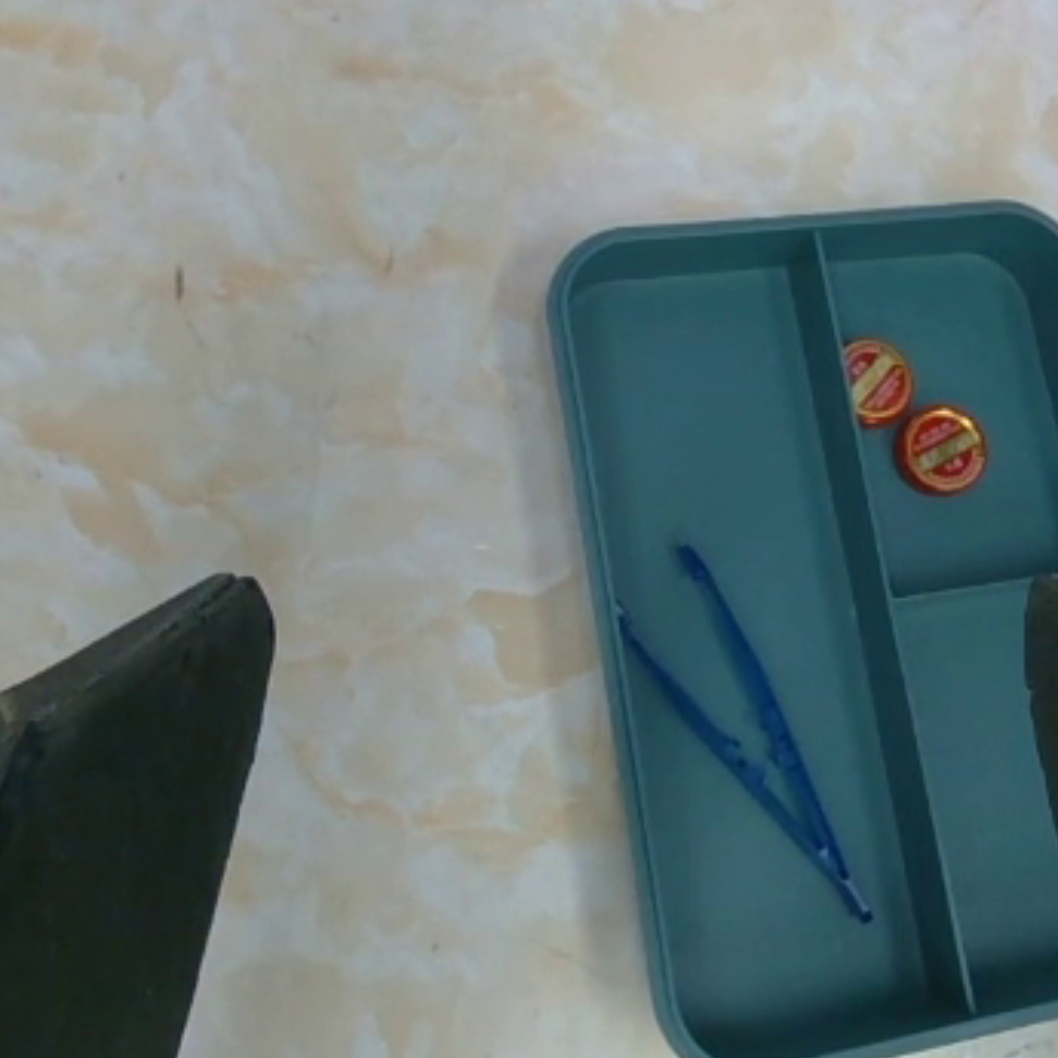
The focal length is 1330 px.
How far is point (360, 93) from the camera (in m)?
0.377
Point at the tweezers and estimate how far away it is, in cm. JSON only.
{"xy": [805, 823], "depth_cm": 34.8}
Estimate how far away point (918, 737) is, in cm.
34.3
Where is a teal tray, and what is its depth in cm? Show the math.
Position in the image: (703, 317)
Endpoints: (819, 218), (946, 1039)
Apparent size = √((946 − 819)² + (1039 − 218)²) = 831 px
True size ≈ 21.7 cm
Distance from the camera = focal length × true size ÷ apparent size = 1330 × 21.7 ÷ 831 = 34.7 cm
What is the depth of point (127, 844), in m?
0.108
